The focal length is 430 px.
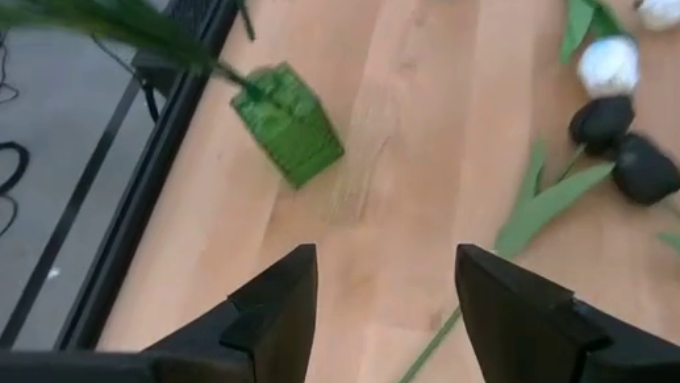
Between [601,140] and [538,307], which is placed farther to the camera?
[601,140]

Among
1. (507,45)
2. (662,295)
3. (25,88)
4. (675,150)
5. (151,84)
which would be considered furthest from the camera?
(25,88)

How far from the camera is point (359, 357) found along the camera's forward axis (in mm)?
275

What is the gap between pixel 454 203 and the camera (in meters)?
0.305

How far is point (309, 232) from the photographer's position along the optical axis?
0.326m

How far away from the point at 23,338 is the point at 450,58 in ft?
5.321

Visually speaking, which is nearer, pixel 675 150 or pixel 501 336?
pixel 501 336

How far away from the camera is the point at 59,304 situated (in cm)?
140.3

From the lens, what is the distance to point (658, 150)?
0.255 m

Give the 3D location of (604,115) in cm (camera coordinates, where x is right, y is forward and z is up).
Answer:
(17.4, 27.5, 5.0)

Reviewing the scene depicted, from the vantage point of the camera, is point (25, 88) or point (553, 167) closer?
point (553, 167)

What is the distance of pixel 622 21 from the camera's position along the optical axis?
336mm

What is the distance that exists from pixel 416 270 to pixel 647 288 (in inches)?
5.47

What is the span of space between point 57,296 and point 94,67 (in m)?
1.047

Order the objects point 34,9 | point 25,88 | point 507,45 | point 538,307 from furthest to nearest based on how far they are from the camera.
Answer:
point 25,88
point 507,45
point 34,9
point 538,307

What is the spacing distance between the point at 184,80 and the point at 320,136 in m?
0.187

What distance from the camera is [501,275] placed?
0.273 ft

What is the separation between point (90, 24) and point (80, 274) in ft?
4.883

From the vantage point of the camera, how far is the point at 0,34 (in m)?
2.281

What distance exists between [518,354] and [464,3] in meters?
0.383

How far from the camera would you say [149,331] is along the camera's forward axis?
324mm

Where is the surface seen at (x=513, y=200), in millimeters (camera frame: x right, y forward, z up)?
(121, 294, -7)

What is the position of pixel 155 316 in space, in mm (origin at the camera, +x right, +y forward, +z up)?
(-142, 329, -96)
